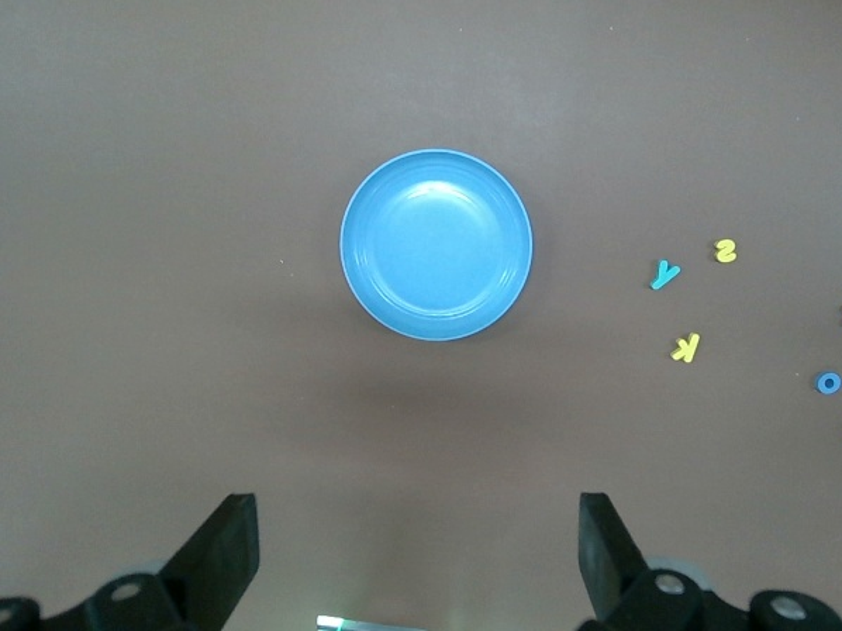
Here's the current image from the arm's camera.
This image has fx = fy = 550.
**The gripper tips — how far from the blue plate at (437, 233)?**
Around 43.0 cm, I'd say.

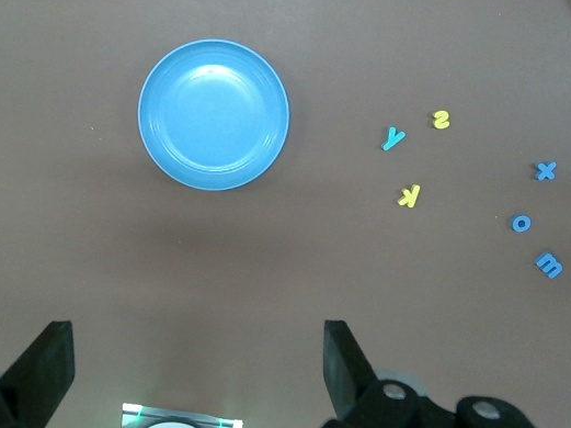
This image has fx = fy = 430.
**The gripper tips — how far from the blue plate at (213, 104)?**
Around 43.0 cm, I'd say.

